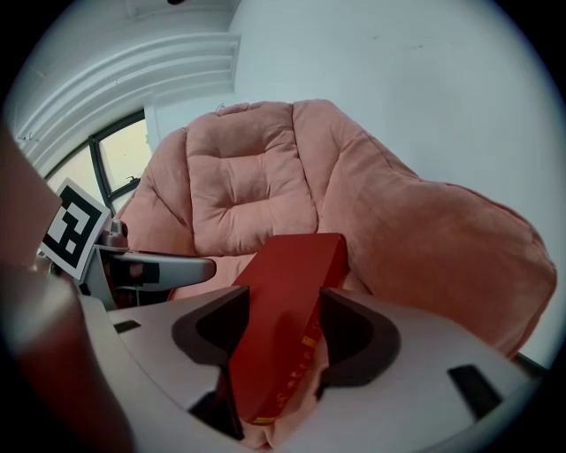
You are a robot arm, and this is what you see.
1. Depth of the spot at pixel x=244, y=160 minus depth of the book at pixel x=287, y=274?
It's 0.161 m farther away.
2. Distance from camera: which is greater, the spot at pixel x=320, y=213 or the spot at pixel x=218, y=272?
The spot at pixel x=320, y=213 lies farther out.
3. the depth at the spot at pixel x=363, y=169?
Its depth is about 0.208 m.
